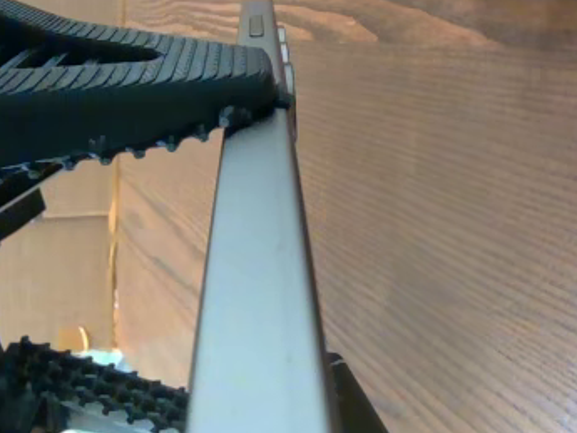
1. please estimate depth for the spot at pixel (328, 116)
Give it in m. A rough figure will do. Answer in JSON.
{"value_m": 0.31}
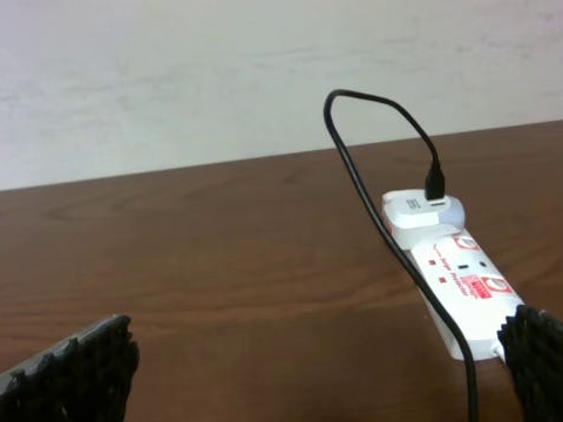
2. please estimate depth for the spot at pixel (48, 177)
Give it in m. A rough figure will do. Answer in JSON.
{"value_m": 0.64}
